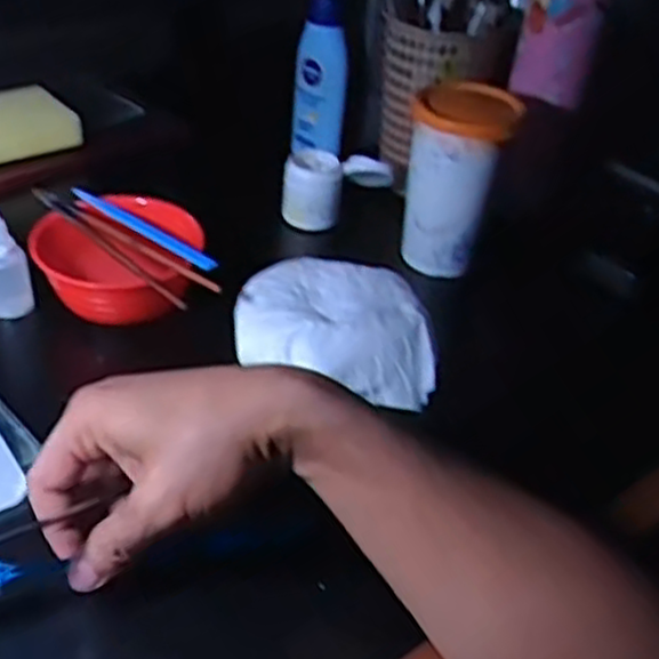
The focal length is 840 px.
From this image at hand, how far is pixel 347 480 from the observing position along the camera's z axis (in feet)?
1.203

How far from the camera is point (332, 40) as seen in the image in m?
0.702

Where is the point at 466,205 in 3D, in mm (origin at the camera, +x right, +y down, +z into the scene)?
(97, -88, 607)

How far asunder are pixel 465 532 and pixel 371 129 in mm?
510

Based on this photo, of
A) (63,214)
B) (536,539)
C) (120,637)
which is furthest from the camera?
(63,214)

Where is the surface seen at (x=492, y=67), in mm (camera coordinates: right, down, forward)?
(132, -211, 703)

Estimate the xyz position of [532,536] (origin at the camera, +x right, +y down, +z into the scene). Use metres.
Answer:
(0.084, 0.085, 0.349)

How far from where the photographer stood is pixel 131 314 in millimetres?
555

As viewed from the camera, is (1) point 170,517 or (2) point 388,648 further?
(2) point 388,648

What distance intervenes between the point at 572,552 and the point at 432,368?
0.619 ft

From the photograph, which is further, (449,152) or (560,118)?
(560,118)

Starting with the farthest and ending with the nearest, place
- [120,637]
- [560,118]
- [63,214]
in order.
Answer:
[560,118] → [63,214] → [120,637]

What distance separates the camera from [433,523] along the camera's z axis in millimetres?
357

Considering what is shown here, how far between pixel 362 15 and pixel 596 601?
21.55 inches

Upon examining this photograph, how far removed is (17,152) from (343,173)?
0.939 ft

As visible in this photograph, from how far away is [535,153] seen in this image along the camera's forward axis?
2.293 feet

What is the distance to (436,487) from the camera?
35.9cm

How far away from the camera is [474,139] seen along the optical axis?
0.571 m

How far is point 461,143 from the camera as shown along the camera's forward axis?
1.880ft

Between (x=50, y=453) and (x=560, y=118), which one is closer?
(x=50, y=453)

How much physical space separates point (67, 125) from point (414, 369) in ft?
1.316

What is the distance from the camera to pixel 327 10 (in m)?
0.692

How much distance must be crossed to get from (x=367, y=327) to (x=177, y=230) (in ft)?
0.500
